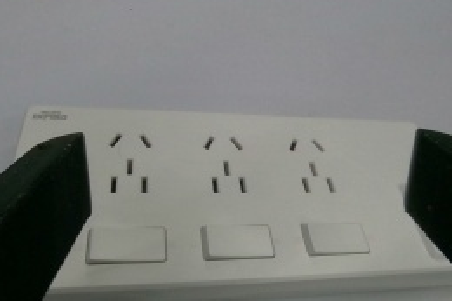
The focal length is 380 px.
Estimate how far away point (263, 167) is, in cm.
17.8
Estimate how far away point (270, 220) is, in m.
0.16
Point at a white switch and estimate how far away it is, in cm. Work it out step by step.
Position in the image: (126, 246)
Edge pixels: (87, 245), (166, 245)
Apparent size = 166 − 87 = 79 px
Physical size ≈ 2.9 cm
Depth = focal length × physical size ÷ apparent size = 380 × 2.9 ÷ 79 = 13.9 cm
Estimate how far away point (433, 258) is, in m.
0.16
